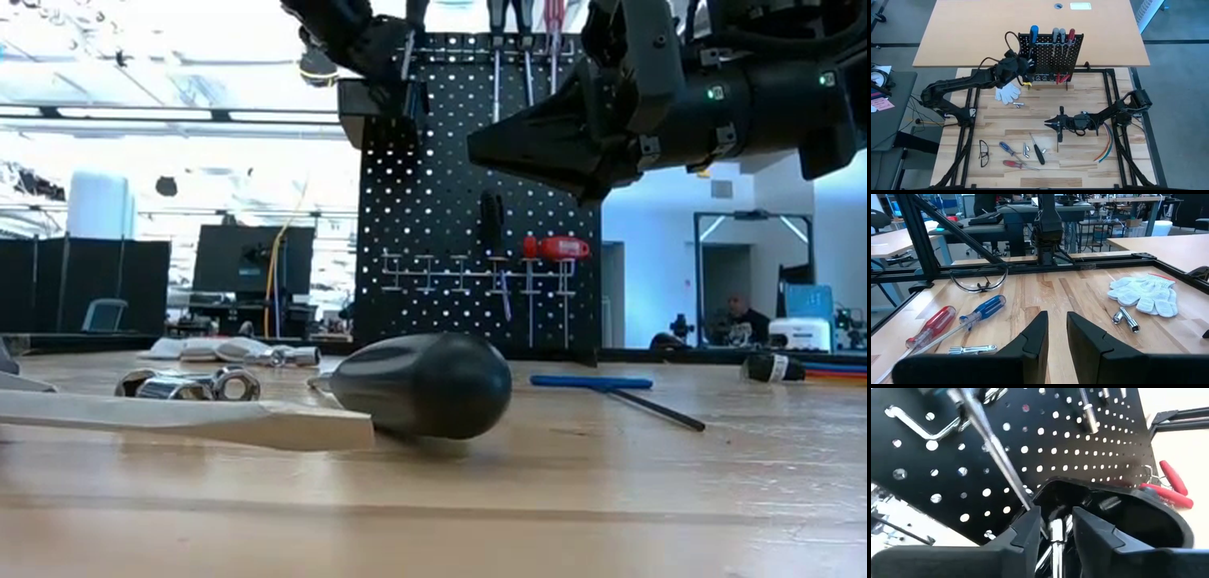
Query: how do i move the hand so it points straight at the bin at <1135, 519>, left/right and up/down
(Unit: cm)
Result: 5.1 cm right, 0.3 cm down
